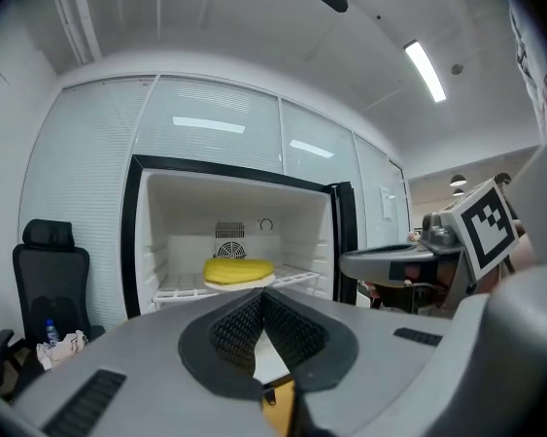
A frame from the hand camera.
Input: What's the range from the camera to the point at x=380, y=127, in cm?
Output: 224.4 cm
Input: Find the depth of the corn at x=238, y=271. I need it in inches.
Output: 10.3 in
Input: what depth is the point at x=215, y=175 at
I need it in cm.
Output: 20.5 cm
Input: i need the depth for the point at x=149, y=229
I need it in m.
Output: 0.172 m
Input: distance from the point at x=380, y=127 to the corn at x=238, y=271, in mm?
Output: 3460 mm
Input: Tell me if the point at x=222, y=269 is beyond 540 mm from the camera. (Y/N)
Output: N
